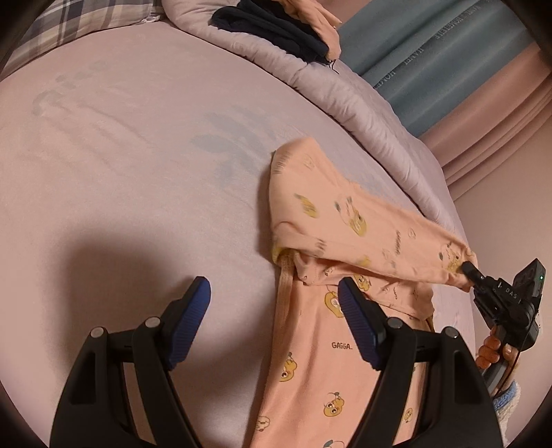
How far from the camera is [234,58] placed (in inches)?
12.64

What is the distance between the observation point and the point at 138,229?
0.111 metres

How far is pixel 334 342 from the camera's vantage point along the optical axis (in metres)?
0.153

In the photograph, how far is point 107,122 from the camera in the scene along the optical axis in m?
0.120

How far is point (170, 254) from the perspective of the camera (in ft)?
0.387

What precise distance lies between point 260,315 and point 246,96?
10.91 inches

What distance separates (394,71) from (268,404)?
1.353 metres

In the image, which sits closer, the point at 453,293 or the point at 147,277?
the point at 147,277

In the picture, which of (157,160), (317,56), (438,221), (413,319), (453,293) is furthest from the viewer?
(438,221)

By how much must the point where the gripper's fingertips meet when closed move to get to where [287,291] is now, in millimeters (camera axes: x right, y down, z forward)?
(8, 13, 21)

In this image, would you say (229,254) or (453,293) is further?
(453,293)

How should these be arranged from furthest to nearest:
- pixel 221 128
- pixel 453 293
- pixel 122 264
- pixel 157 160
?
pixel 453 293 → pixel 221 128 → pixel 157 160 → pixel 122 264

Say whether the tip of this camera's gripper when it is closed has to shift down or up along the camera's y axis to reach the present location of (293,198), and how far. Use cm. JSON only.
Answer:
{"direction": "up", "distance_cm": 5.7}

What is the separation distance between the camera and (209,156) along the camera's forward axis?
171 mm

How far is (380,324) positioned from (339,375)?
0.105 meters

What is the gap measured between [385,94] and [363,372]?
129.7 centimetres

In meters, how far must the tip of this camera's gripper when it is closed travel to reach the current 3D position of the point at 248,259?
0.030

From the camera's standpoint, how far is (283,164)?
18.5 centimetres

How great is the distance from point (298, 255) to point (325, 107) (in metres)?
0.390

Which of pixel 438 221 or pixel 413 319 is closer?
pixel 413 319

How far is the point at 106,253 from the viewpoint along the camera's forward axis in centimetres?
9.3

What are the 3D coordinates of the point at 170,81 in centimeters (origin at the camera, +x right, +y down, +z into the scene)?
(-12.6, -17.2, 18.7)

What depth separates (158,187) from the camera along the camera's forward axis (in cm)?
13.0

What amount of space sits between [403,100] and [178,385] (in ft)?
4.694

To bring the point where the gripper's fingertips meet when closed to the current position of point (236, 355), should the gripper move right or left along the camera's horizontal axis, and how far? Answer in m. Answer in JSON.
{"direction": "left", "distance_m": 0.024}

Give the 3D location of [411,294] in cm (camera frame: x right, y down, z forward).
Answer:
(19.8, 10.0, 25.4)

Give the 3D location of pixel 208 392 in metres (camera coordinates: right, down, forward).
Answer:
(-0.039, 0.096, 0.090)
